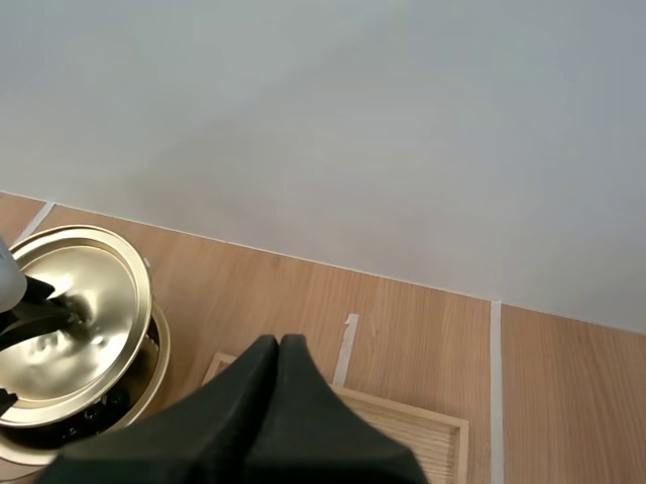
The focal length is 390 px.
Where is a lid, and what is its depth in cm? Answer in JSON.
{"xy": [59, 372], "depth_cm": 31.7}
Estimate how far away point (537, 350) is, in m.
0.437
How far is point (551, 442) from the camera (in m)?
0.382
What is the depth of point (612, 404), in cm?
40.3
